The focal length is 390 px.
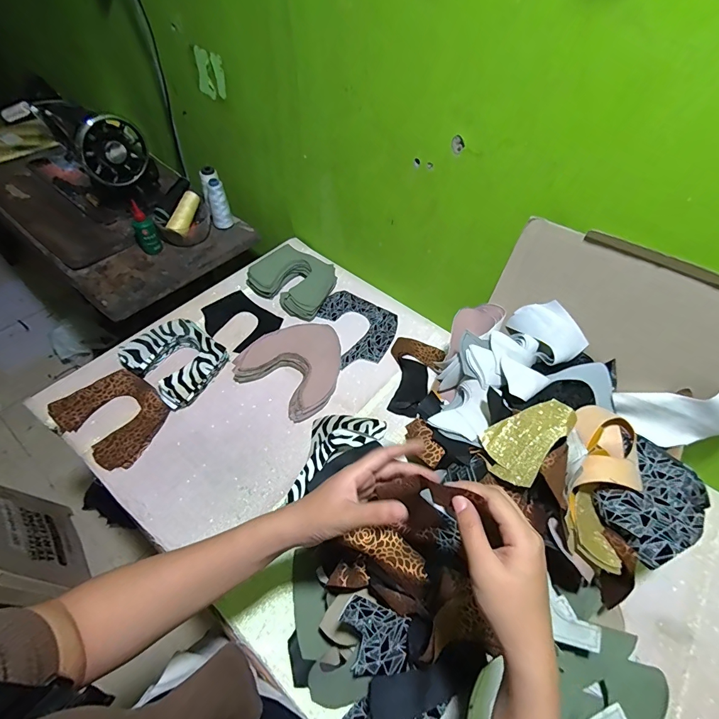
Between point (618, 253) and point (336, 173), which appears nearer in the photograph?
point (618, 253)

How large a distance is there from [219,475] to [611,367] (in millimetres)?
603

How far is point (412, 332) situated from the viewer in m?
0.77

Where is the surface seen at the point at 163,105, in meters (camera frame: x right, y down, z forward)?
(-0.469, -0.609, 0.922)

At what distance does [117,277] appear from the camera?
830 millimetres

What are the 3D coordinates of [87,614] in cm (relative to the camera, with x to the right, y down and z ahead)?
(-21.7, 20.3, 30.8)

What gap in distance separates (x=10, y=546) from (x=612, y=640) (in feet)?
3.78

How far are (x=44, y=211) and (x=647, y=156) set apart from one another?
1.17m

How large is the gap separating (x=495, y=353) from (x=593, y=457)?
0.18 metres

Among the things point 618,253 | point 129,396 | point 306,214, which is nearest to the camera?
point 618,253

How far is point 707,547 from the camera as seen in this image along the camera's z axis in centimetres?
55.8

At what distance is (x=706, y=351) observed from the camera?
0.48m

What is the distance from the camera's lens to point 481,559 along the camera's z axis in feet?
0.94

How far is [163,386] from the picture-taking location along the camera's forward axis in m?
0.64

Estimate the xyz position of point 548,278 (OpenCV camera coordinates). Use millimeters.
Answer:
(269, -116, 550)

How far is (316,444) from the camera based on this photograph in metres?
0.61

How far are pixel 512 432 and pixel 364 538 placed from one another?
8.85 inches

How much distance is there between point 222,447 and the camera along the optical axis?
616 mm

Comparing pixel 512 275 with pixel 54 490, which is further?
pixel 54 490

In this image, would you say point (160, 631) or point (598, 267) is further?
point (598, 267)

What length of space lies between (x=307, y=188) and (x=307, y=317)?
28.0 centimetres

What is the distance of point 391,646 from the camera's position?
414 mm

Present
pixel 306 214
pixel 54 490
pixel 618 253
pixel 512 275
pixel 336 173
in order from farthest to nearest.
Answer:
pixel 54 490
pixel 306 214
pixel 336 173
pixel 512 275
pixel 618 253
